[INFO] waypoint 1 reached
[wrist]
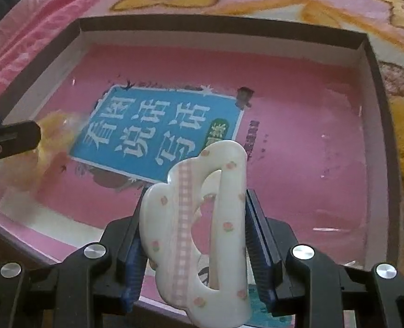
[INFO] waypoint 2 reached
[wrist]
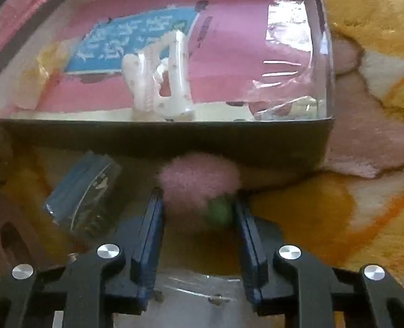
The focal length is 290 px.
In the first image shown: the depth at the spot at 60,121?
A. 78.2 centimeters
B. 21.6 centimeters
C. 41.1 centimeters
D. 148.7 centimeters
B
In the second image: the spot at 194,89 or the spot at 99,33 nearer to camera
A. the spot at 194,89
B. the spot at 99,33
A
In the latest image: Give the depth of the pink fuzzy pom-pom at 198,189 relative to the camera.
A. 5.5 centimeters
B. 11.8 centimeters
B
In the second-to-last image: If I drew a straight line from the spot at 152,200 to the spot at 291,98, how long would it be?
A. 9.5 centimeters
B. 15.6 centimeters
B
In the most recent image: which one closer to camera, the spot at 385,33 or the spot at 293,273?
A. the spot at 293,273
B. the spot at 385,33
A
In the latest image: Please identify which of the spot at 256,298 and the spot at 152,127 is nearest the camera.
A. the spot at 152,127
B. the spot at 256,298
B
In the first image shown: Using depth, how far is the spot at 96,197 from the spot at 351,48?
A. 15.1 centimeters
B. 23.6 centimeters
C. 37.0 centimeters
B
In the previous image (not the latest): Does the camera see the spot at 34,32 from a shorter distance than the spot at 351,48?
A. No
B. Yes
A
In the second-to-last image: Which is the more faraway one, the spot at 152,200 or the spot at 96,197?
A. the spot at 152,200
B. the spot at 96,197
B
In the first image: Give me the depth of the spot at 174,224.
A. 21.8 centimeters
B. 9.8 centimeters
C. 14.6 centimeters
B
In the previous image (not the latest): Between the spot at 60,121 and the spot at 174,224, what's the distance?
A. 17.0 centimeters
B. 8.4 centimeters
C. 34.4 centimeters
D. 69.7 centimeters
A
